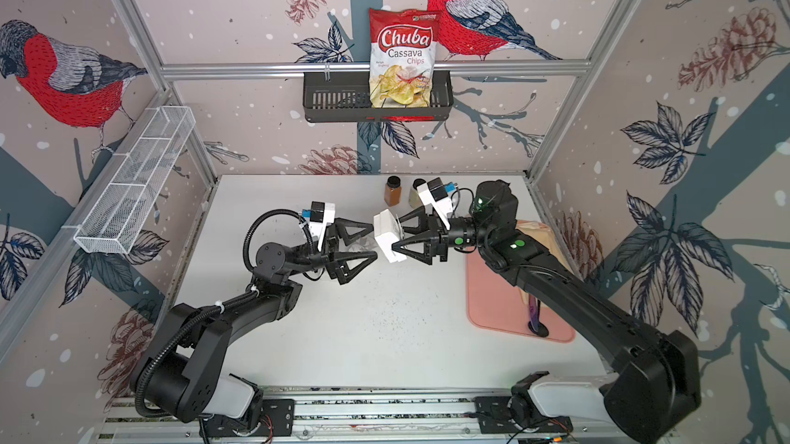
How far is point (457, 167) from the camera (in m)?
1.254
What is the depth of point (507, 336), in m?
0.857
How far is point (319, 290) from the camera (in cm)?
95.5
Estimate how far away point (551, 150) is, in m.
1.158
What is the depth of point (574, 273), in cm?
102.8
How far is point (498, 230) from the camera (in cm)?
58.5
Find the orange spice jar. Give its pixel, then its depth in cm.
(393, 186), 107.3 cm
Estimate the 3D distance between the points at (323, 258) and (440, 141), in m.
0.726
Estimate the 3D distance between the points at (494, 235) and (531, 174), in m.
0.789
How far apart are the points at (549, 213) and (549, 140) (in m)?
0.253
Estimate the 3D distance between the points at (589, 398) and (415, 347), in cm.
40.5
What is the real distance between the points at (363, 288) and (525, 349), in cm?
43.5
